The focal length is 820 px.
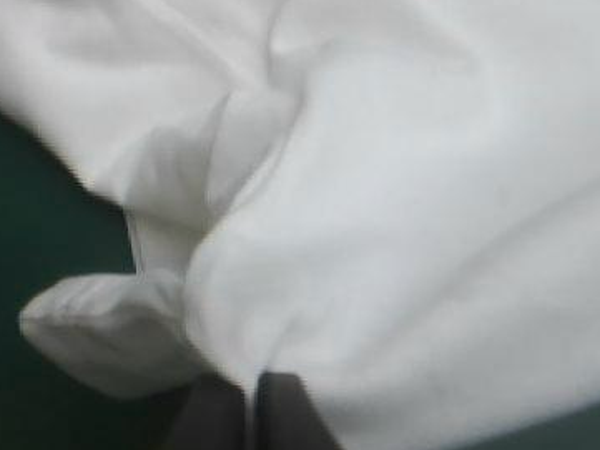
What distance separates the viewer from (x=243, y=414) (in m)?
0.103

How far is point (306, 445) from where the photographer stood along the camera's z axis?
0.094 meters

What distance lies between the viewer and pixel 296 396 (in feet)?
0.353

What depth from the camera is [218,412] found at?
3.98 inches
